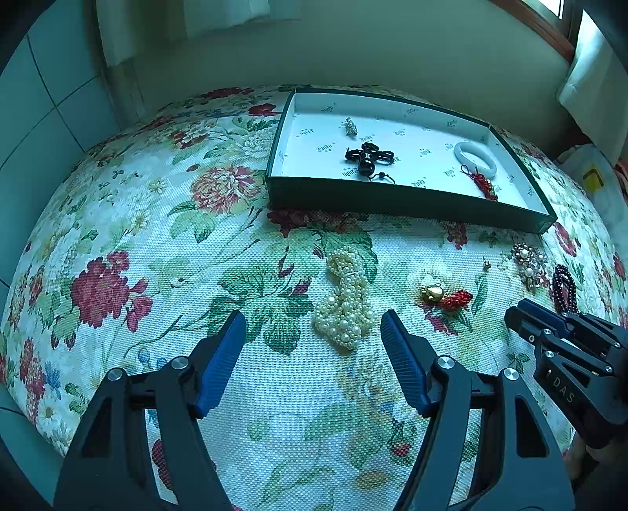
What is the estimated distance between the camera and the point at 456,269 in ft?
0.58

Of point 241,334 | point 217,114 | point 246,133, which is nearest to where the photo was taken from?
point 241,334

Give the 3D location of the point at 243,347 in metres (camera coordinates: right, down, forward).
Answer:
(-0.044, 0.059, 0.140)

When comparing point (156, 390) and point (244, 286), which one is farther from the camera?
point (244, 286)

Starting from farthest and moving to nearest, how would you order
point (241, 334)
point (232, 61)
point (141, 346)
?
point (232, 61) > point (141, 346) > point (241, 334)

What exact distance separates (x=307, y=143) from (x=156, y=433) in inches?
12.05

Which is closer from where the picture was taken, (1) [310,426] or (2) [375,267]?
(1) [310,426]

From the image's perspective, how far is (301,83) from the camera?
0.45 m

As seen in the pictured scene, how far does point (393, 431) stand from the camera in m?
0.11

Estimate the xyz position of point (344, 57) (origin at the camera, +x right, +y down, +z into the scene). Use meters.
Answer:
(0.069, -0.442, 0.409)

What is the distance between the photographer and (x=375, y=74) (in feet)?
1.44

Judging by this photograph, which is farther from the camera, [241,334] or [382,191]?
[382,191]

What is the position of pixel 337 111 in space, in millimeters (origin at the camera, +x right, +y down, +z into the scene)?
(35, -206, 307)

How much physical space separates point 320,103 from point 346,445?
37.9cm

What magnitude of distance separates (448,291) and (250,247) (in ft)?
0.51

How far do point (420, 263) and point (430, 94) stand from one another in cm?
54.5

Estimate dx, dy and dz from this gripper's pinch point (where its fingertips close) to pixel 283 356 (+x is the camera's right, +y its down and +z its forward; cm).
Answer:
(-1.9, 2.8, 0.8)

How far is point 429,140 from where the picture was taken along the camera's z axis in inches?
11.11

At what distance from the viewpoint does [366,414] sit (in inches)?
4.69

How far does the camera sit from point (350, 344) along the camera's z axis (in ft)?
0.46

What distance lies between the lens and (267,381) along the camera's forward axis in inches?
5.09

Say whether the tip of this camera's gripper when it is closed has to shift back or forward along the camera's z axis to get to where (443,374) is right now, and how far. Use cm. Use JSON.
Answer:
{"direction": "back", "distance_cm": 6.5}

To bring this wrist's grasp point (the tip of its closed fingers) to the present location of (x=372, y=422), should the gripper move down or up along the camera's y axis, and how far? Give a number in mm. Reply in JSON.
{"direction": "down", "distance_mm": 66}

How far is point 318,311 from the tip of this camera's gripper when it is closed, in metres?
0.02

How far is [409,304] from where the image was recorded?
0.16m

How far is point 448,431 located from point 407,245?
0.519 ft

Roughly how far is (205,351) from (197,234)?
134 mm
